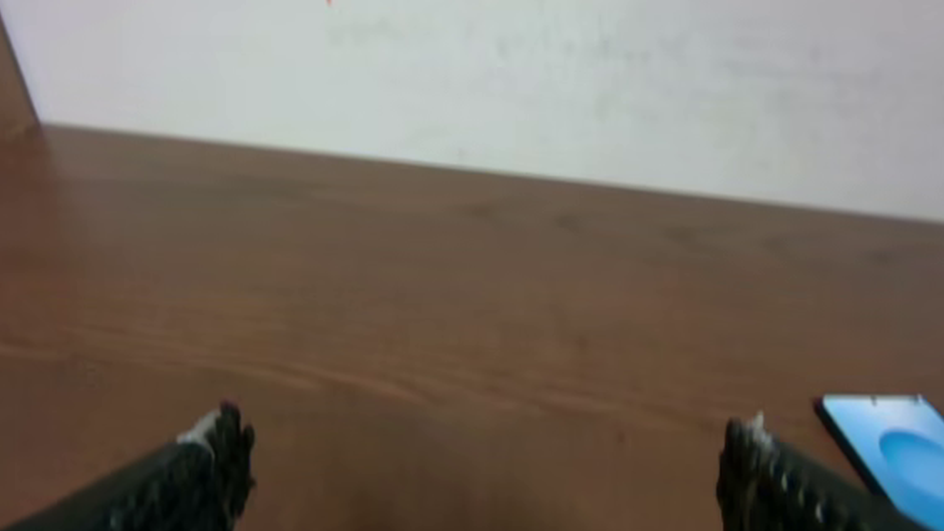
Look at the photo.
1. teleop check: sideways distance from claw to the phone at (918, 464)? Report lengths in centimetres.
Around 24.1 centimetres to the right.
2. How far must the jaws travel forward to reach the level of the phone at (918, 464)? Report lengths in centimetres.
Around 15.1 centimetres to go.
